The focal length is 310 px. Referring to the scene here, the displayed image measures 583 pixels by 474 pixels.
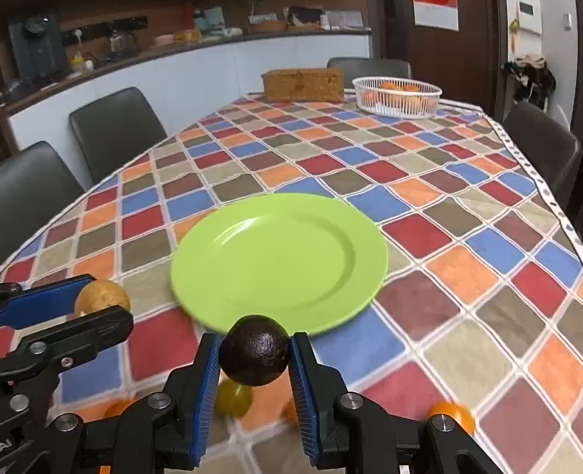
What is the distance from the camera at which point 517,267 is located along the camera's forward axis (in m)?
0.295

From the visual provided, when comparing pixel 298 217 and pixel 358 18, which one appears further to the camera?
pixel 358 18

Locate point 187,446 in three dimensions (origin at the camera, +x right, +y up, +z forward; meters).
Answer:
(-0.024, -0.050, 0.059)

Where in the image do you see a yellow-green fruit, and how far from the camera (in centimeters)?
(233, 398), 18.7 centimeters

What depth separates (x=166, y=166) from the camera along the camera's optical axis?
0.582 m

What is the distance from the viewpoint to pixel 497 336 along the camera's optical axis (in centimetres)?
22.9

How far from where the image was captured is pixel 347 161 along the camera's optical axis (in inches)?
20.70

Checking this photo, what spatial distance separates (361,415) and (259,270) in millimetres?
248

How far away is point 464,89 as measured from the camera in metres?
1.903

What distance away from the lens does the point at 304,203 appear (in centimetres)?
38.6

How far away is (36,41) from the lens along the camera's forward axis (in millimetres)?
845

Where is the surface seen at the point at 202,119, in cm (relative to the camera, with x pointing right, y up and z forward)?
(-25.7, 35.7, 86.7)

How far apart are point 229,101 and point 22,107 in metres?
1.359

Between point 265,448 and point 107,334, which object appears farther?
point 265,448

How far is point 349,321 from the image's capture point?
0.260 m

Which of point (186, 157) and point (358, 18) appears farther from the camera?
point (358, 18)

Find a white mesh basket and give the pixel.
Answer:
[397,95]

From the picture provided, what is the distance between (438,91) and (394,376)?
2.634ft

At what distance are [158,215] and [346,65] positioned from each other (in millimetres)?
1090
